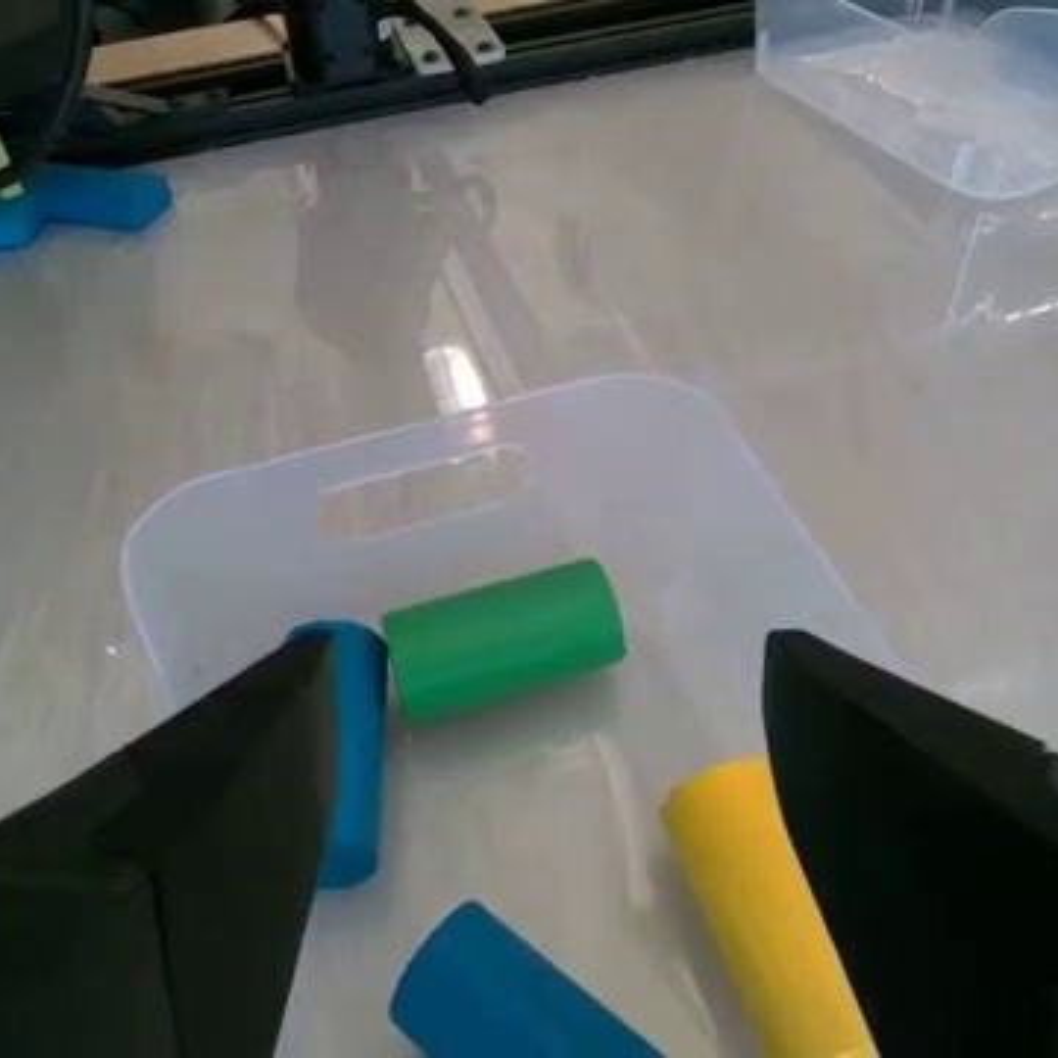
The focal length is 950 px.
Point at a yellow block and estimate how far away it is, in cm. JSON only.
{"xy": [724, 818], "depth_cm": 20.7}
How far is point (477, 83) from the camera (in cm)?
50.7
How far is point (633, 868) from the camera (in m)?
0.23
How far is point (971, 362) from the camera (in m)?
0.34
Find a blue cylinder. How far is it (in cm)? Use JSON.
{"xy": [351, 856], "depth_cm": 21.3}
